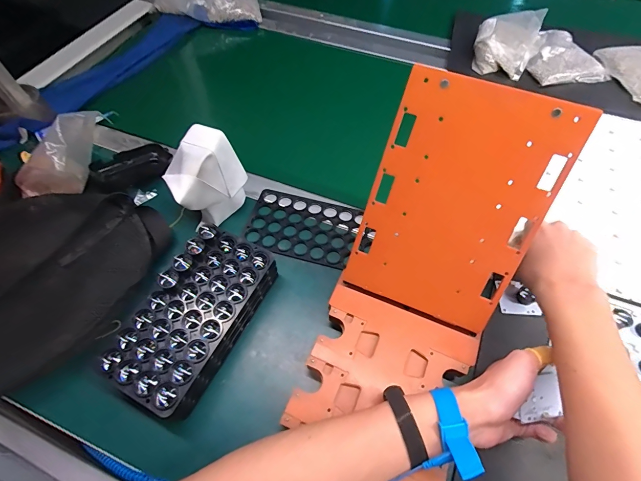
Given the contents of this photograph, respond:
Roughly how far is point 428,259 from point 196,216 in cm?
33.0

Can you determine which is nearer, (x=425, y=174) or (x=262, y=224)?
(x=425, y=174)

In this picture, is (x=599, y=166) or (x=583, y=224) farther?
(x=599, y=166)

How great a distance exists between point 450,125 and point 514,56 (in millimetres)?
487

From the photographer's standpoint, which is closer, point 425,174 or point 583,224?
point 425,174

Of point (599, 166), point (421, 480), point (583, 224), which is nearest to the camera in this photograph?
point (421, 480)

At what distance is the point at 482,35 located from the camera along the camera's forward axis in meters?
0.66

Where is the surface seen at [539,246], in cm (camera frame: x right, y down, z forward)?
(23.8, 0.7, 36.4)

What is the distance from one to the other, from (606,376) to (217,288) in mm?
361

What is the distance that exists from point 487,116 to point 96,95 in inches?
25.59

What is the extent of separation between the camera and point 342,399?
1.118ft

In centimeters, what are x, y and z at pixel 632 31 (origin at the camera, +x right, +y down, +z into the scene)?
(88.1, -58.9, 94.7)

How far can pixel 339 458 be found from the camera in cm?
27.0

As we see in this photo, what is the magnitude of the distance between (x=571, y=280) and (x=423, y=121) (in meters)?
0.21

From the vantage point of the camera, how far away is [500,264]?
0.33 meters

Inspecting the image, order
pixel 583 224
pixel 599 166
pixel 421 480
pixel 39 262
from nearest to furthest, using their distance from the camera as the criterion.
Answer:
pixel 421 480 < pixel 39 262 < pixel 583 224 < pixel 599 166

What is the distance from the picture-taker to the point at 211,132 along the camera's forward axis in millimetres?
409

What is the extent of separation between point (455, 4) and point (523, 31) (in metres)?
0.45

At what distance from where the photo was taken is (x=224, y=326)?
0.35 metres

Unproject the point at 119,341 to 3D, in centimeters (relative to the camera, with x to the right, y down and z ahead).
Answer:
(-20.6, 10.3, 34.3)

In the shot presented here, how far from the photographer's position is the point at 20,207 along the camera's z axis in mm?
419

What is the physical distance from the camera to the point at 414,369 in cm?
35.6

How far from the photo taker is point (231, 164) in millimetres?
442
